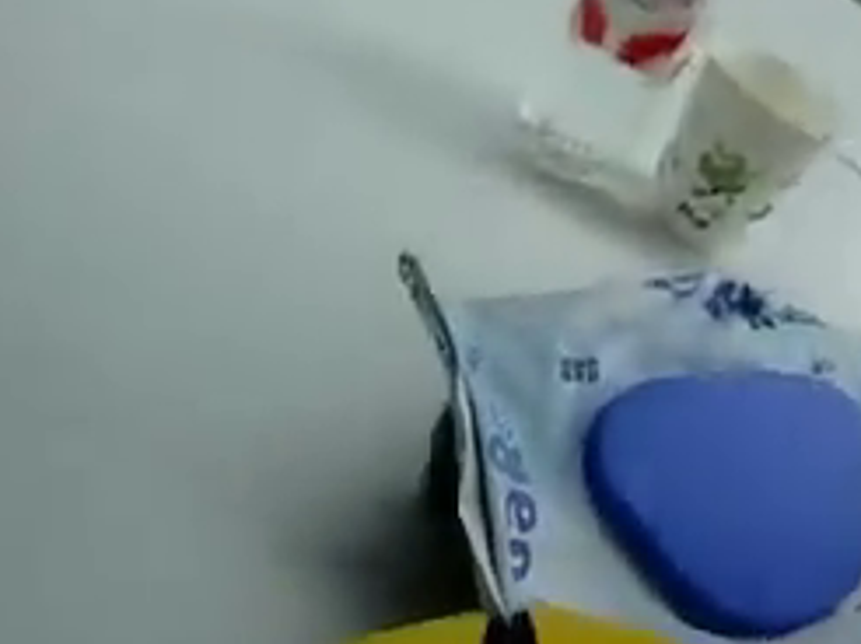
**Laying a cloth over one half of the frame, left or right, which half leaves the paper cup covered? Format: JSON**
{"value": "right"}

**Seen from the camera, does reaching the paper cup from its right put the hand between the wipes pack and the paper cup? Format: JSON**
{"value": "no"}

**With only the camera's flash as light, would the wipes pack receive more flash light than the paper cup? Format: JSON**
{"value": "yes"}

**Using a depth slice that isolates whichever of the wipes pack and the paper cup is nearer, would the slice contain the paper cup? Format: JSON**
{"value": "no"}

